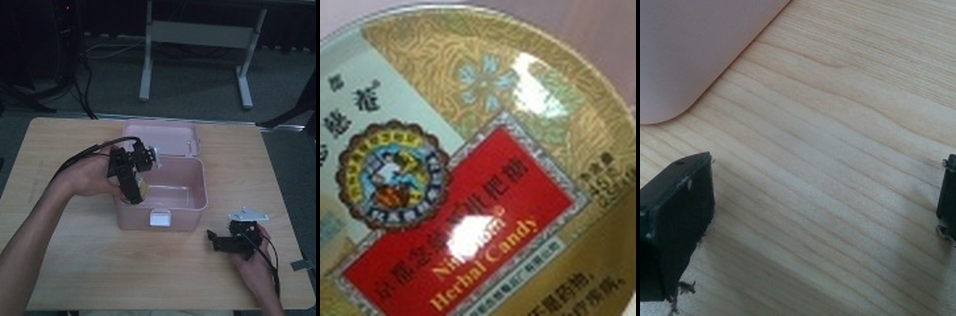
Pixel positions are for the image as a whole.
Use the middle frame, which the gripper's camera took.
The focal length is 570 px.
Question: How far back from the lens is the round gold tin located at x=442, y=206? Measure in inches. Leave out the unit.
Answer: 3

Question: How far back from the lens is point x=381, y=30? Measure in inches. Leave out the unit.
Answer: 3

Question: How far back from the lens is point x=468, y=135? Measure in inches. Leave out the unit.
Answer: 3

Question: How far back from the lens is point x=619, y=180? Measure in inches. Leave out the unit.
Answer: 4

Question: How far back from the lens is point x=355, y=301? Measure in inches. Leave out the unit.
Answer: 4

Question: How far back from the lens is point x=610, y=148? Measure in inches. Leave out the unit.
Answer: 4

